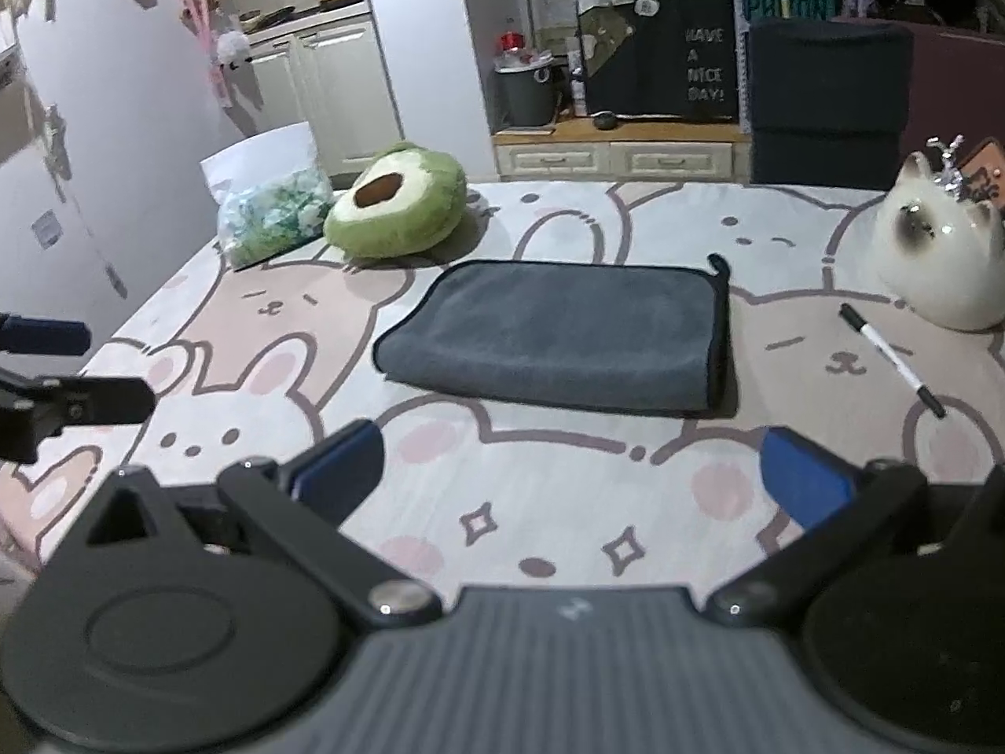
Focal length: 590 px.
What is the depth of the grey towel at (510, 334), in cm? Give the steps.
Real size ≈ 30.9 cm
Edge pixels: (383, 334), (728, 334)
Size in pixels = 728 − 383 = 345 px
Depth = focal length × real size / size in pixels = 590 × 30.9 / 345 = 52.8 cm
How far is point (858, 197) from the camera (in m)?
0.677
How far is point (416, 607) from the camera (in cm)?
5.5
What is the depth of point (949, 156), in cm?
45.1
